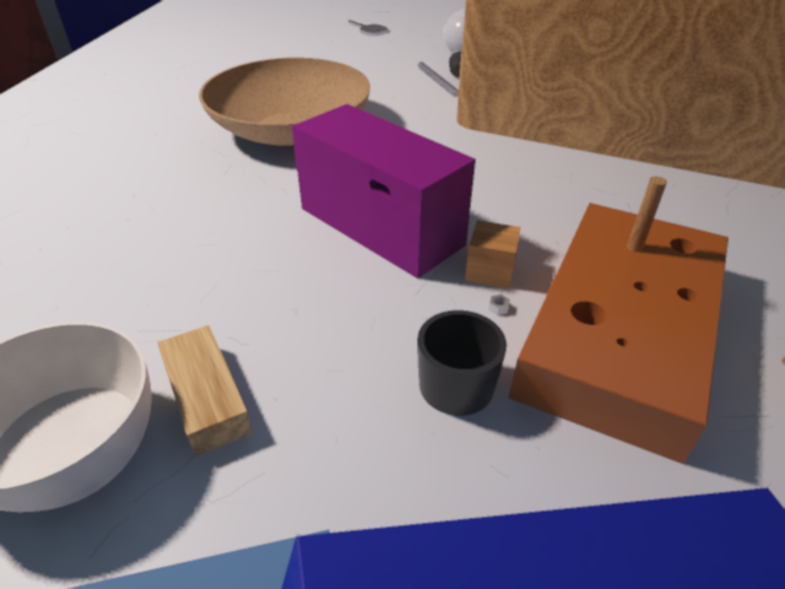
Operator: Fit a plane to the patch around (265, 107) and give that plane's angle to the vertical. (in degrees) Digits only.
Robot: 61
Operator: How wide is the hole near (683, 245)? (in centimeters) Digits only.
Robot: 1.3
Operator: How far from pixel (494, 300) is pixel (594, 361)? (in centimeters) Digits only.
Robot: 7.2
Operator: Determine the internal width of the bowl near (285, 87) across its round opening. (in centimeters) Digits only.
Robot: 12.0
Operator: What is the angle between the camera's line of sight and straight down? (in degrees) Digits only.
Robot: 48
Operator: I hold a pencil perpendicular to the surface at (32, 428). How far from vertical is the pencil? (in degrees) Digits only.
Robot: 0
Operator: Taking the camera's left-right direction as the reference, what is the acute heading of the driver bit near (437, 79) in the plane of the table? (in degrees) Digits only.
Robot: 67
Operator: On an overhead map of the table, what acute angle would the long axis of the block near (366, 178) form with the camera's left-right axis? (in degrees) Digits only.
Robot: 44
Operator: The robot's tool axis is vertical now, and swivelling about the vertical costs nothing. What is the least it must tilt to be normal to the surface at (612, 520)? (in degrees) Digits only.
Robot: 14
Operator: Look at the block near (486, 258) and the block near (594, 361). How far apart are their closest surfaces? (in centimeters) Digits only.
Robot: 2.3
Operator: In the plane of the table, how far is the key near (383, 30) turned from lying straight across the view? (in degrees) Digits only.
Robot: 47
